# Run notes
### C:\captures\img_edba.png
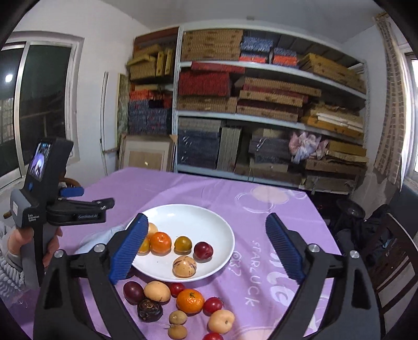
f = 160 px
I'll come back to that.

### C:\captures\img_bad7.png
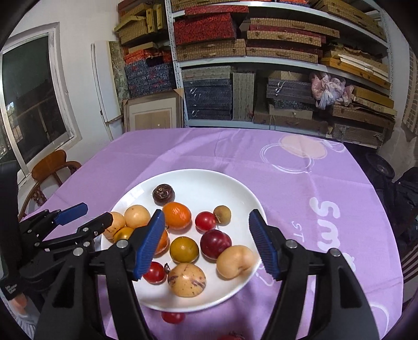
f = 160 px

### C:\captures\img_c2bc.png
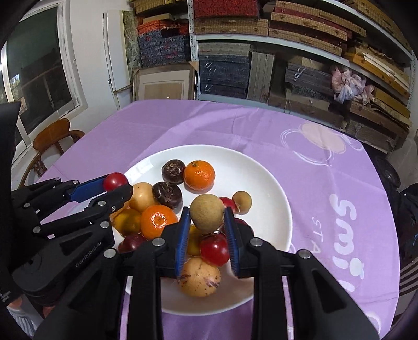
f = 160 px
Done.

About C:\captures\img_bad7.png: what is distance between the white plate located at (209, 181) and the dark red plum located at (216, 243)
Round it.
14 cm
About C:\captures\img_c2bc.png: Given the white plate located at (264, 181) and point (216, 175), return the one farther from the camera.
Point (216, 175)
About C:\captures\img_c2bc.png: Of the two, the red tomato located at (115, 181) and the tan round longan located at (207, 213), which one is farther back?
The red tomato
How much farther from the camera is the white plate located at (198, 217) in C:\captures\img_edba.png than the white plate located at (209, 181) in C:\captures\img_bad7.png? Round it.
13 cm
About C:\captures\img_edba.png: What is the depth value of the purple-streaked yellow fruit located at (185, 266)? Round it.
25 cm
